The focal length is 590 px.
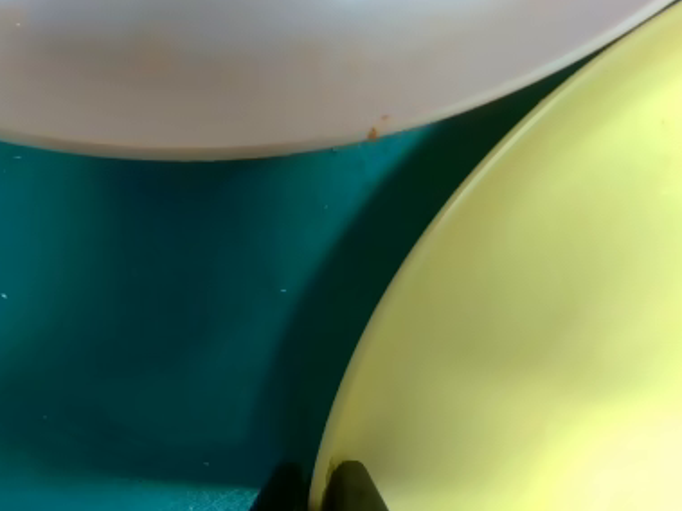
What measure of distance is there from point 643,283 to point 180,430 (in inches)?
3.23

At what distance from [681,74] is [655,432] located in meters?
0.063

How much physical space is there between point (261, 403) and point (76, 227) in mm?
40

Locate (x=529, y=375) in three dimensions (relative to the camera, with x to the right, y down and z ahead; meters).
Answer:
(0.033, 0.021, 0.101)

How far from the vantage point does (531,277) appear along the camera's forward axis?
98 millimetres

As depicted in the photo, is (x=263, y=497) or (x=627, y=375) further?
(x=627, y=375)

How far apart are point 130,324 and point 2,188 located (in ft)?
0.089

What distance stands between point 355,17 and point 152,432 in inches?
2.79

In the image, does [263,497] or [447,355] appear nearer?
[263,497]

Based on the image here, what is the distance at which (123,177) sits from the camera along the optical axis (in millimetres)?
85

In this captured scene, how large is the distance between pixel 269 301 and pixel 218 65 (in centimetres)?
3.6

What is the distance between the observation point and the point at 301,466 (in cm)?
9.8

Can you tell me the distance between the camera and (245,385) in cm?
9.4

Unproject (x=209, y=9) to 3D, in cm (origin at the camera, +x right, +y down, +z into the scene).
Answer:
(-1.8, -3.4, 8.1)

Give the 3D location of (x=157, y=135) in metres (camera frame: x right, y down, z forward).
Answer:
(-0.023, -0.015, 0.073)

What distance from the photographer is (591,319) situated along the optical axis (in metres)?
0.101

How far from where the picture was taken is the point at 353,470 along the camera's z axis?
0.087 meters

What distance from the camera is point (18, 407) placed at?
0.293 ft

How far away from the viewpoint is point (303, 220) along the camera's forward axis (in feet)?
0.296

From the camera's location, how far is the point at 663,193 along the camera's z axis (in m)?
0.099

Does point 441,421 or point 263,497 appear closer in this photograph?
point 263,497
